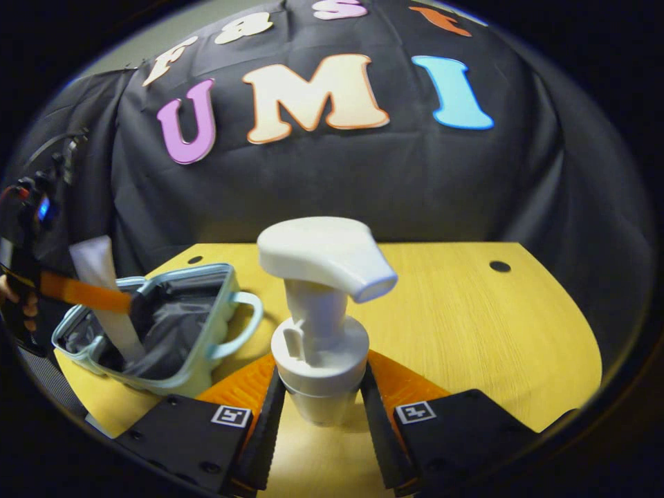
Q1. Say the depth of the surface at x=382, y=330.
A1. It's roughly 11.6 in from the lens.

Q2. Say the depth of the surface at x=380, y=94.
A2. It's roughly 15.8 in from the lens.

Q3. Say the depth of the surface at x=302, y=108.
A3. It's roughly 17.4 in from the lens.

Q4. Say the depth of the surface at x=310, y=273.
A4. It's roughly 2.4 in from the lens.

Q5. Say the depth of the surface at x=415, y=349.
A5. It's roughly 9.8 in from the lens.

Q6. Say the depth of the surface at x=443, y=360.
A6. It's roughly 8.8 in from the lens.

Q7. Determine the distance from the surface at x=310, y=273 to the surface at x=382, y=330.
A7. 10.9 in or so.

